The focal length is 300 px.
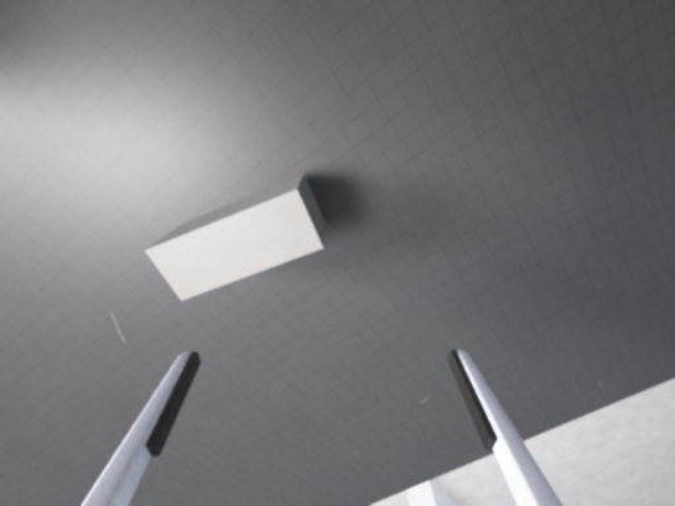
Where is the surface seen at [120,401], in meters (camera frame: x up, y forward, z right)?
(-0.098, 0.197, -0.144)

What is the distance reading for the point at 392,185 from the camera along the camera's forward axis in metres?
0.142

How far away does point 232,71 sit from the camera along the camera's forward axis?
0.121 meters

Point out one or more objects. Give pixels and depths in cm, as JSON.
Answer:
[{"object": "block", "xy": [240, 239], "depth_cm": 11.6}]

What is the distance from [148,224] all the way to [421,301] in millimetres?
150

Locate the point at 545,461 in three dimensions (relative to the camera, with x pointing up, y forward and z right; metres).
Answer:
(-1.206, 1.710, 1.198)

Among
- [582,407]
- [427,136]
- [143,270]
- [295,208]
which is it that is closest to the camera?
[295,208]

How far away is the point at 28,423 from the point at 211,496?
143mm

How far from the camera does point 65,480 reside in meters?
0.231

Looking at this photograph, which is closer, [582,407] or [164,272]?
[164,272]

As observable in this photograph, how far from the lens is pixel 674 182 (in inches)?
5.70

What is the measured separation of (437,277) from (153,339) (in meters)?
0.169

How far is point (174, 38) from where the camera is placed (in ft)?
0.381

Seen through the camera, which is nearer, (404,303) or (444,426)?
(404,303)

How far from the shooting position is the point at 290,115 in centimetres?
12.8

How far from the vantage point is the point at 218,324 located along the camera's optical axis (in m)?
0.173

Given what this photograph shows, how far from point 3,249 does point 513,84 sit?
0.256 metres

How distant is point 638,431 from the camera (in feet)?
5.306
